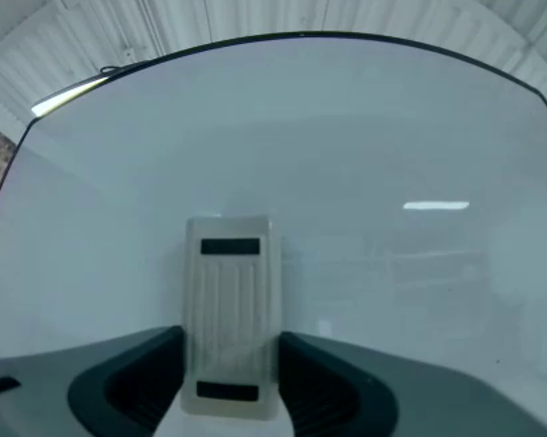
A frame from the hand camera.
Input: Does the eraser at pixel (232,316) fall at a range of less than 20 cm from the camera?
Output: yes
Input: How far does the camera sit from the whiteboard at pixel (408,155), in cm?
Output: 16.6 cm
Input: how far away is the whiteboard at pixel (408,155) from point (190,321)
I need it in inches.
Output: 8.2 in
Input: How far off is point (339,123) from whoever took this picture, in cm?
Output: 17.8 cm
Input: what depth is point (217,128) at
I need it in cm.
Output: 18.2 cm
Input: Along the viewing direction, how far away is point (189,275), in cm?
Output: 9.3 cm
